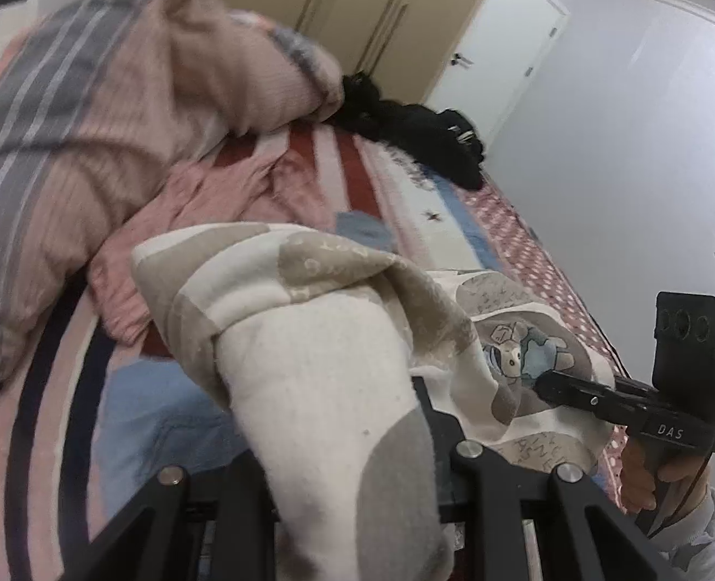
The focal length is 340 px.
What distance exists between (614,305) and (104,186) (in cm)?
229.7

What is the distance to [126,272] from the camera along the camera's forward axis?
0.310 m

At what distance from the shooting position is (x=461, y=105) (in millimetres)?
2450

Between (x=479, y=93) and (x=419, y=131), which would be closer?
(x=419, y=131)

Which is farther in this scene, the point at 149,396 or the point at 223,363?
the point at 149,396

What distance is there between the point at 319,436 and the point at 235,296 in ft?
0.137

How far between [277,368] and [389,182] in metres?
0.784

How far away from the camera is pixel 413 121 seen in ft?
3.135

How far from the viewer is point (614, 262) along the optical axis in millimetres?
1638

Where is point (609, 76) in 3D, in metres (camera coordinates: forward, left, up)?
(1.536, -1.802, 1.577)

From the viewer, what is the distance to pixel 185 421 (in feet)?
0.692

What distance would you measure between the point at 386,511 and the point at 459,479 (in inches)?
0.83

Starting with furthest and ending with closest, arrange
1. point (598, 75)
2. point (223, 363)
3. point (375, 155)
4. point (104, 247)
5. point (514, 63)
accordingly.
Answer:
point (514, 63)
point (598, 75)
point (375, 155)
point (104, 247)
point (223, 363)

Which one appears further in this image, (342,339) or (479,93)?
(479,93)

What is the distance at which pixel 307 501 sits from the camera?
0.205 feet

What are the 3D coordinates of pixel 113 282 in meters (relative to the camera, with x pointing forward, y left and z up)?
(0.296, 0.267, 0.010)

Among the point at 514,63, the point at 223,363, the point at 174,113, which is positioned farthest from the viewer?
the point at 514,63

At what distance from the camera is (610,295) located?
65.17 inches

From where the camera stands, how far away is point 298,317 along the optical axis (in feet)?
0.273

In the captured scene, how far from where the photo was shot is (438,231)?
2.344 ft

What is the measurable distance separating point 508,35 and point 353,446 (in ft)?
10.159

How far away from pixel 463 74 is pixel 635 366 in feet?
8.088

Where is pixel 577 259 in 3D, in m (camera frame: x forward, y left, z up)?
(1.916, -1.484, 0.221)
